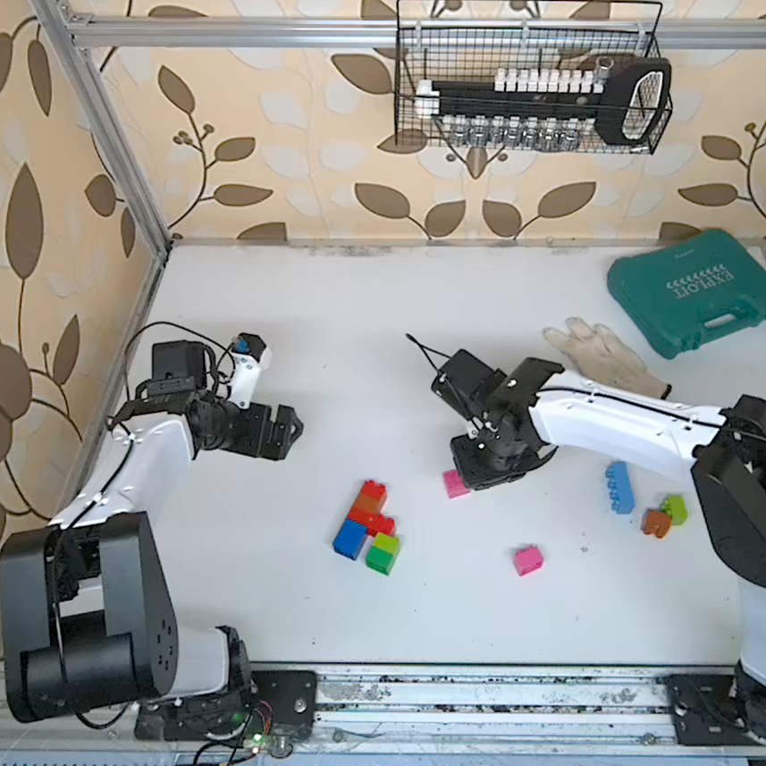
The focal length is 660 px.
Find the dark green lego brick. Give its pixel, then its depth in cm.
(379, 559), 84.5 cm
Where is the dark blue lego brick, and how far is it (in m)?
(350, 539), 0.879 m
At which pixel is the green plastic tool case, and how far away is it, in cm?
(682, 290), 109.0 cm
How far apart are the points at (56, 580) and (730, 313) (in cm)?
100.8
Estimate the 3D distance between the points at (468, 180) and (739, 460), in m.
0.758
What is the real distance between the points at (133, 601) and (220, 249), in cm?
87.3
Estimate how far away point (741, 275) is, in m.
1.118
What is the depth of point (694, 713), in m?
0.748
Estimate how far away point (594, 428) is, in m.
0.597
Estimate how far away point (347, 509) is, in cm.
88.9
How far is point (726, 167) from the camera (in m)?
1.131
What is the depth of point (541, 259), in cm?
121.8
